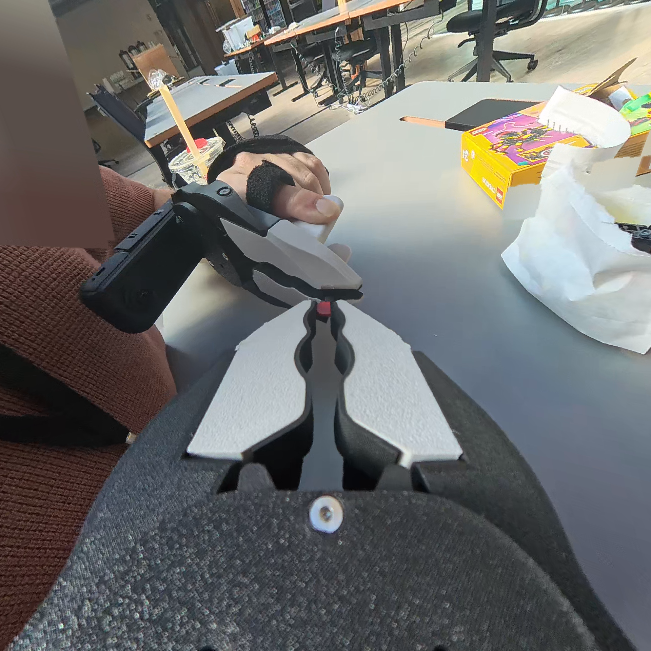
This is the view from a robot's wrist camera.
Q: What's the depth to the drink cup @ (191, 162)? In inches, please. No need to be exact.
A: 16 inches
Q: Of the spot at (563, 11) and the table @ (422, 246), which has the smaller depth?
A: the table @ (422, 246)
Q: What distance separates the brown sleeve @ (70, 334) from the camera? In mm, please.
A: 194 millimetres
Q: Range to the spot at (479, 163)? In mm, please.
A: 345 millimetres
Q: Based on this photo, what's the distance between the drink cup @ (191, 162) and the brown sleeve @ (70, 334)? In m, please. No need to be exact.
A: 0.34 metres
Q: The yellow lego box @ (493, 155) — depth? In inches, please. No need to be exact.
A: 12 inches
